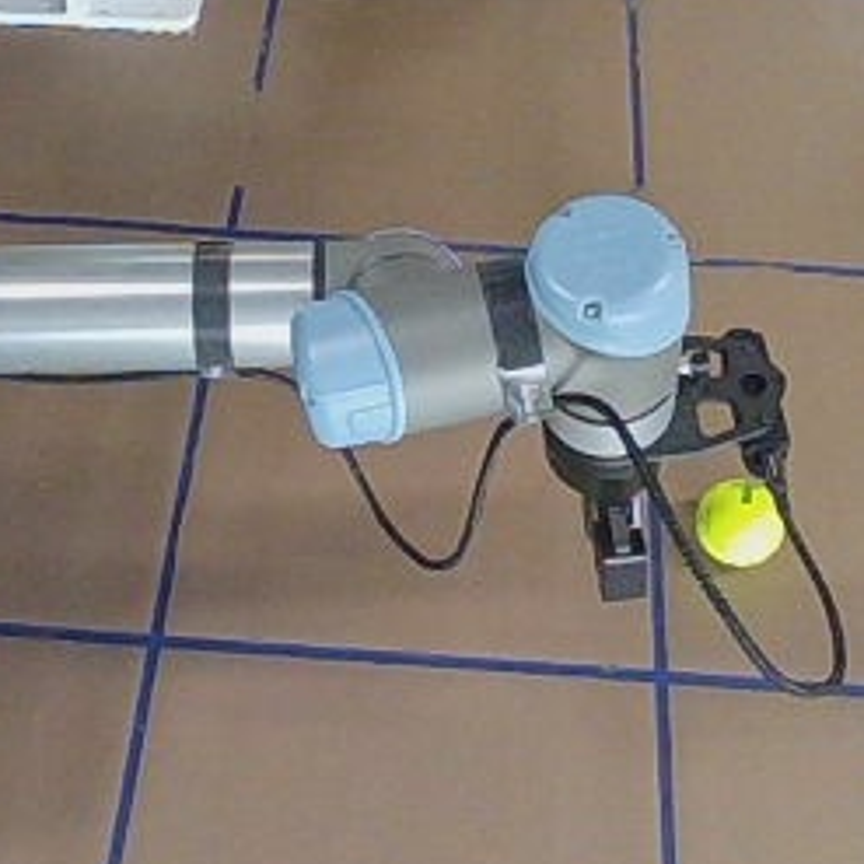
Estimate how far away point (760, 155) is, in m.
1.310
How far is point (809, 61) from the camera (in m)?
1.391
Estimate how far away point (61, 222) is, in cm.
126.2
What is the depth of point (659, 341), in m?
0.609
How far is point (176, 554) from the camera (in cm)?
106.2
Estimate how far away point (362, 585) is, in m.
1.048
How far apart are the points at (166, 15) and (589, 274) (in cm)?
93.1
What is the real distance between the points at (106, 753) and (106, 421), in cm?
28.5
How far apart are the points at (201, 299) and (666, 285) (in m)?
0.273
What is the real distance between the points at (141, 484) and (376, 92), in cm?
49.0
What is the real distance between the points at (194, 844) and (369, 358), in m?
0.512
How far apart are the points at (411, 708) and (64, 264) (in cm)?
46.7
